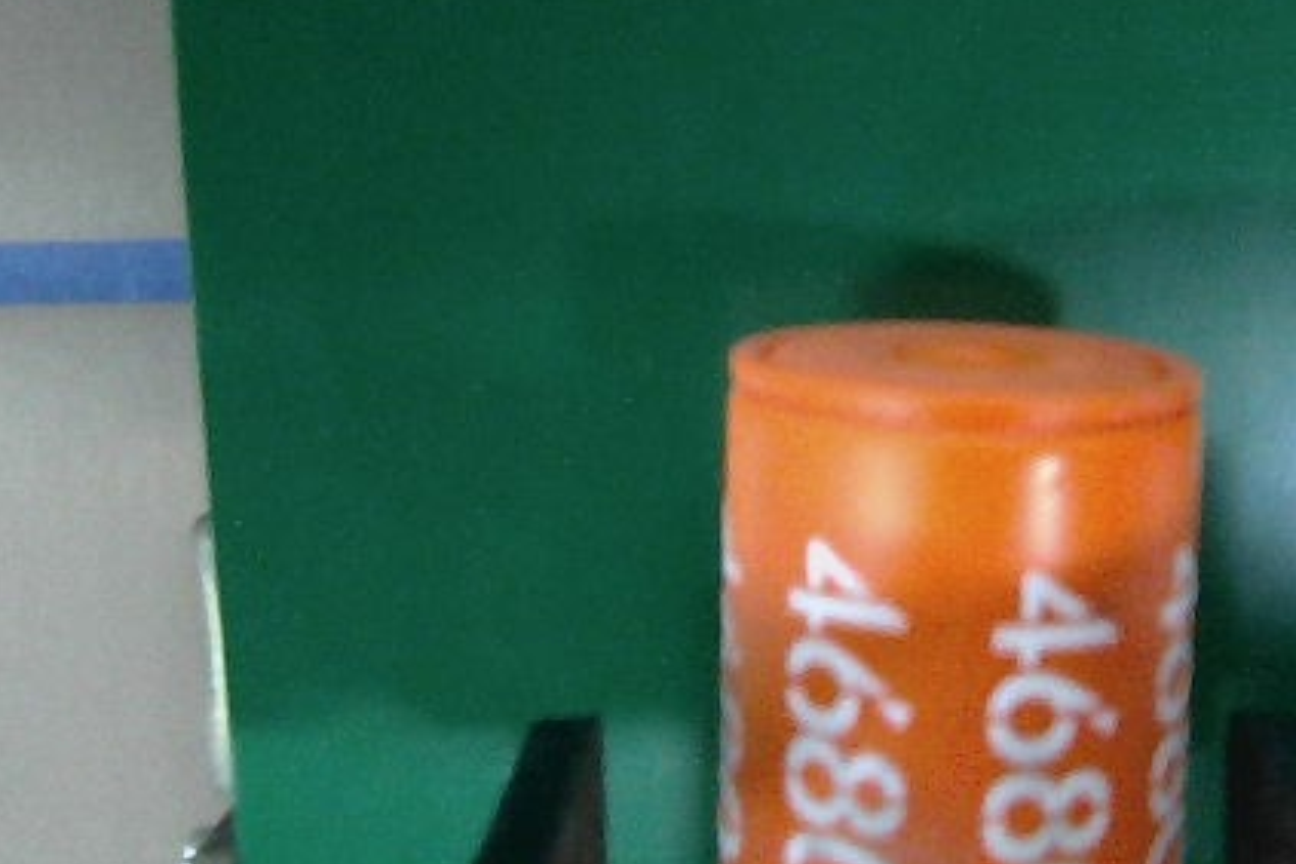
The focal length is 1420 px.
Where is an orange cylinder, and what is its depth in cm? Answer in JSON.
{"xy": [963, 654], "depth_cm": 12.5}
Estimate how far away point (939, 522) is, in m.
0.124
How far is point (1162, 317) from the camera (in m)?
0.157
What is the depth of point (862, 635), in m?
0.127
